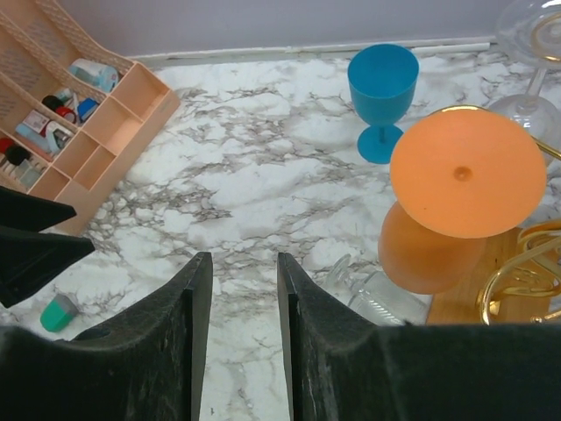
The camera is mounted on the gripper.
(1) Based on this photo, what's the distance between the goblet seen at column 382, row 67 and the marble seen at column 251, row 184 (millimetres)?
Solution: That's roughly 268 millimeters.
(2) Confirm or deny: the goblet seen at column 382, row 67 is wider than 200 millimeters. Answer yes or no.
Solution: no
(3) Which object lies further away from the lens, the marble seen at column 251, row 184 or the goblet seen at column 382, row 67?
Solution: Looks like the marble.
